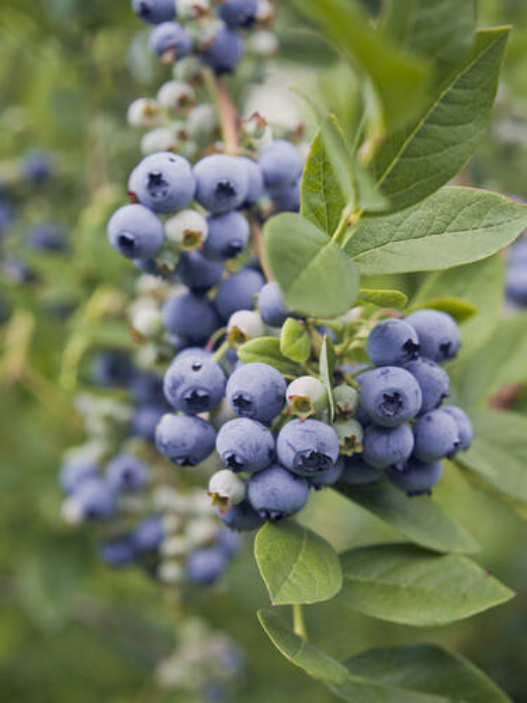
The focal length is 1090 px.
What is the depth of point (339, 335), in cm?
29.0
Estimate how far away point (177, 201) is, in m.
0.283
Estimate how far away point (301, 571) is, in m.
0.261
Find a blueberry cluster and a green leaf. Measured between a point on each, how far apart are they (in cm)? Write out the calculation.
Blueberry cluster: pixel (409, 404), depth ≈ 26.1 cm
Green leaf: pixel (443, 128), depth ≈ 25.7 cm
Offset across the image ≈ 6.5 cm
Depth offset = 26.1 - 25.7 = 0.4 cm
Total distance = √(offset across the image² + depth offset²) = √(6.5² + 0.4²) = 6.5 cm
